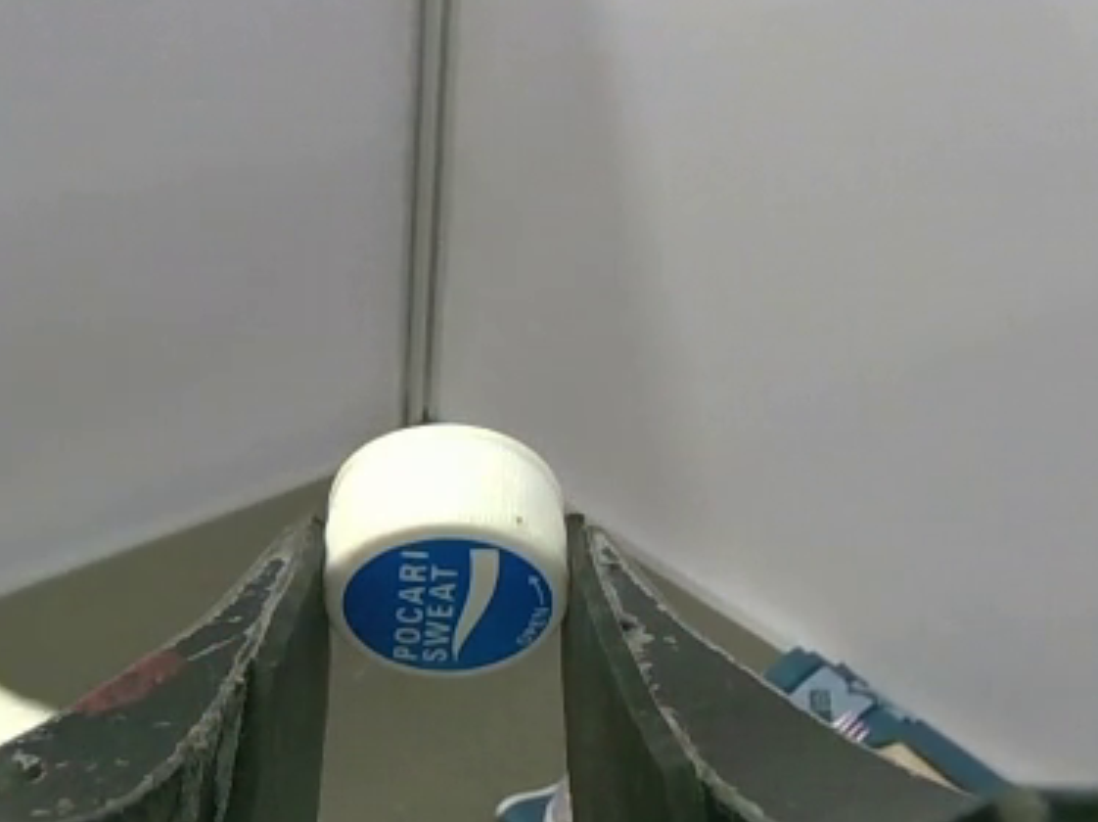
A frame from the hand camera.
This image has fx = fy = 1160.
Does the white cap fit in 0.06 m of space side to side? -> yes
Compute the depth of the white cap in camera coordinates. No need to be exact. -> 0.12 m
